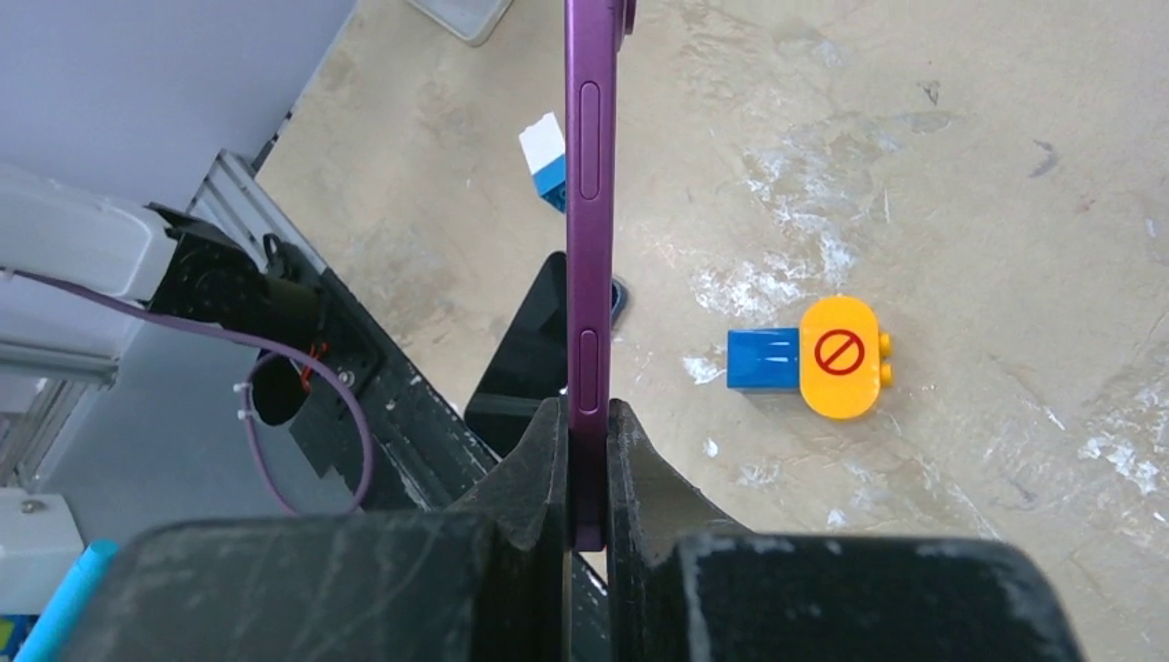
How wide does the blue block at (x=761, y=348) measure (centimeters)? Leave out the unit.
3.6

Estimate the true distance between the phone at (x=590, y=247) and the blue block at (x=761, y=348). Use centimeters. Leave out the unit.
23.6

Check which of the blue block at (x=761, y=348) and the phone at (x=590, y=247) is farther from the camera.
blue block

